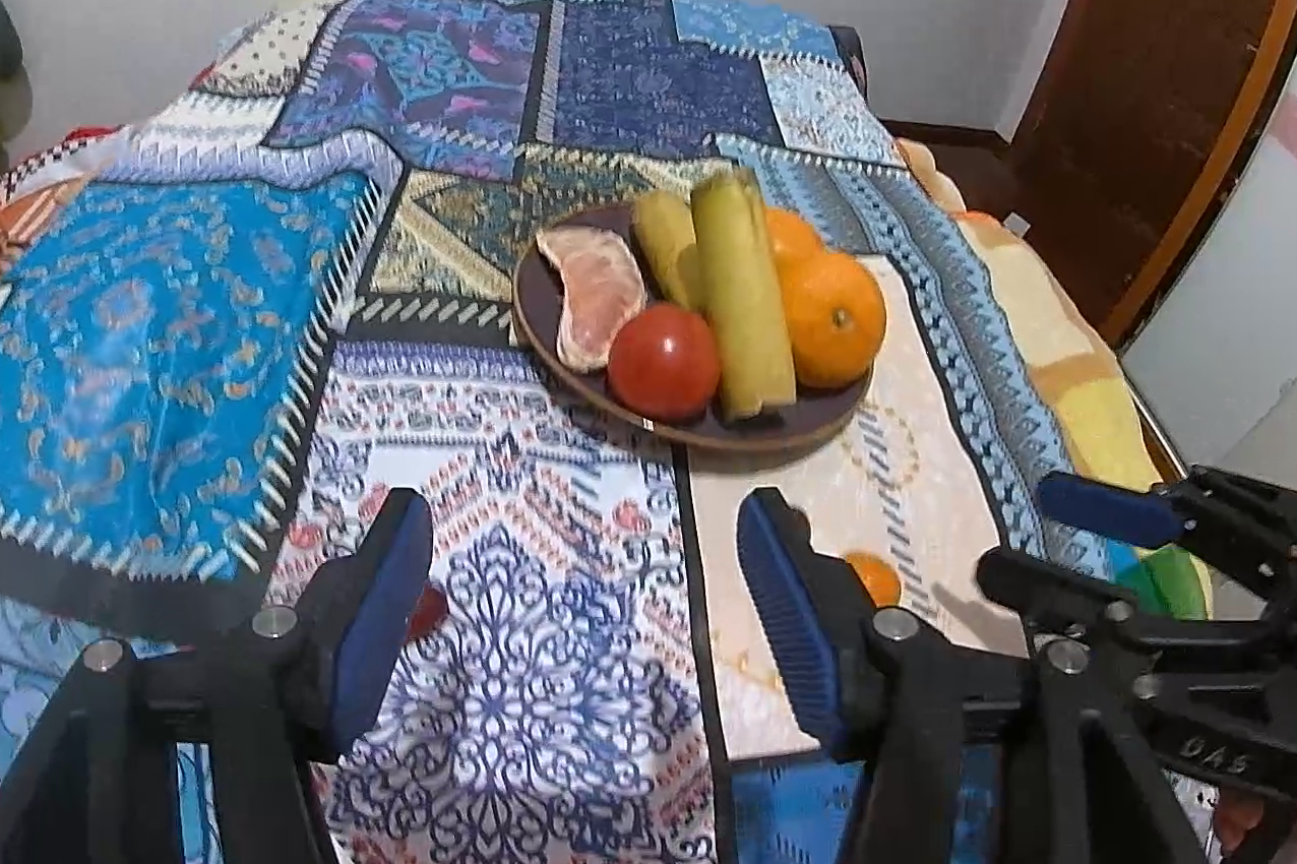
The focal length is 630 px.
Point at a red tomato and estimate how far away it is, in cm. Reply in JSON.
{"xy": [663, 357], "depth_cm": 24.7}
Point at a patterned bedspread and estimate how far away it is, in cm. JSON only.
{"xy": [171, 357], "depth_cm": 24.6}
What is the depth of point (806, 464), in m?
0.274
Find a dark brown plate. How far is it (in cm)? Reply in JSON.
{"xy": [815, 416], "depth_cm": 27.9}
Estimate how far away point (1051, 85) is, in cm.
158.2
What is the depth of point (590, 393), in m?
0.260
